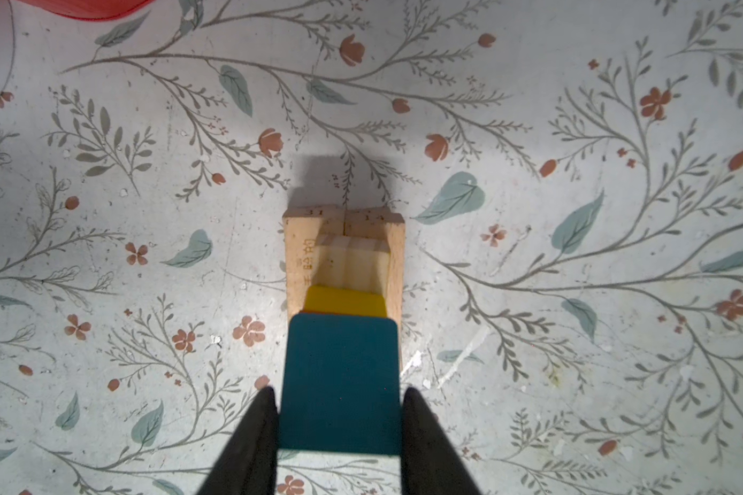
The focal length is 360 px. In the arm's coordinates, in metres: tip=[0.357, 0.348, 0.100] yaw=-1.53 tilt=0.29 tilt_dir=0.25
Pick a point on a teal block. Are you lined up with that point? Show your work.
Teal block: pixel (339, 397)
Going straight down, the gripper lands at: (336, 407)
Offset right in the image: about 0.001 m
Offset up in the image: about 0.006 m
Image right, in the arm's axes = (cos(yaw), sin(yaw)) = (cos(-1.53), sin(-1.53)) = (0.041, -0.999)
Image up, in the arm's axes = (-sin(yaw), cos(yaw)) = (0.999, 0.041)
Move = offset right * image right + offset up * image up = 0.001 * (0.041, -0.999) + 0.006 * (0.999, 0.041) = (0.006, -0.001) m
Goal = tip + move = (0.357, 0.348) + (0.006, -0.001) = (0.363, 0.347) m
Length of the move = sqrt(0.006^2 + (-0.001)^2) = 0.006 m
Lined up (within 0.02 m)? 0.006 < 0.02, so yes
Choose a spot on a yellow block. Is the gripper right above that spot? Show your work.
Yellow block: pixel (324, 299)
Going straight down, the gripper lands at: (336, 407)
Offset right in the image: about -0.007 m
Offset up in the image: about 0.012 m
Image right, in the arm's axes = (cos(yaw), sin(yaw)) = (cos(-1.53), sin(-1.53)) = (0.041, -0.999)
Image up, in the arm's axes = (-sin(yaw), cos(yaw)) = (0.999, 0.041)
Move = offset right * image right + offset up * image up = -0.007 * (0.041, -0.999) + 0.012 * (0.999, 0.041) = (0.012, 0.007) m
Goal = tip + move = (0.357, 0.348) + (0.012, 0.007) = (0.369, 0.355) m
Length of the move = sqrt(0.012^2 + 0.007^2) = 0.014 m
Lined up (within 0.02 m)? 0.014 < 0.02, so yes
